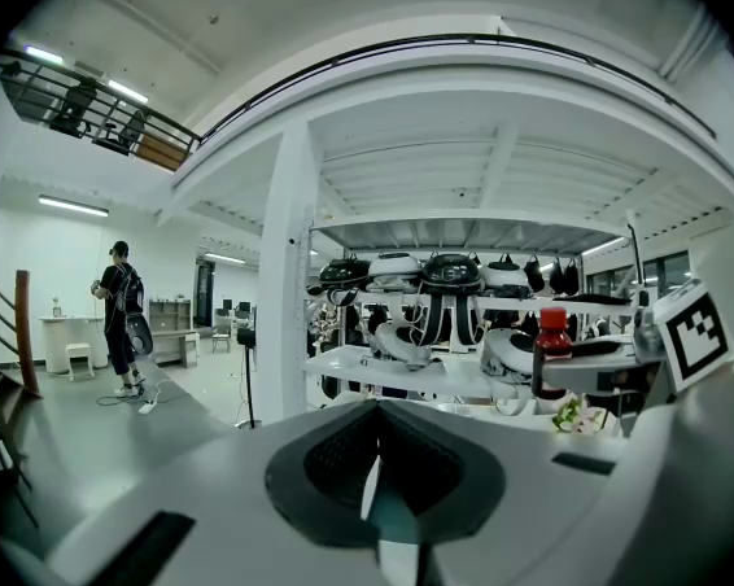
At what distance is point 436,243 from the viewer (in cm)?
136.7

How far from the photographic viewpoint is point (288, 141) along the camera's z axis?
1.14 m

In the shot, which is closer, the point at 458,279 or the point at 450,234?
the point at 458,279

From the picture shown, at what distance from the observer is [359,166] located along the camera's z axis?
198.7 cm

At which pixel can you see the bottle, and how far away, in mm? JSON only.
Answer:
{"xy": [551, 351], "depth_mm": 154}

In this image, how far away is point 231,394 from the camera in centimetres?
225.1

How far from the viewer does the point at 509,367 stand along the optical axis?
804 millimetres

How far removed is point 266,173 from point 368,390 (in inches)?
101.29

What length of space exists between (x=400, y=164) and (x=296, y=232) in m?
1.50

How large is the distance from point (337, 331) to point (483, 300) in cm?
134.9

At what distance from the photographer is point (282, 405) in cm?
101.9

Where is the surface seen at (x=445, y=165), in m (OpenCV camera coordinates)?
(0.823, -1.379, 1.806)

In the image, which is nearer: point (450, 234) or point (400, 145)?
point (450, 234)

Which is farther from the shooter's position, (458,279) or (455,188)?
(455,188)

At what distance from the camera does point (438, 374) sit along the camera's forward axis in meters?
0.98

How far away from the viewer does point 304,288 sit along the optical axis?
3.663 feet

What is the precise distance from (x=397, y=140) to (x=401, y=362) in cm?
190.8

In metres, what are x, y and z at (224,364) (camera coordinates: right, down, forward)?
(-2.872, 1.418, 3.339)
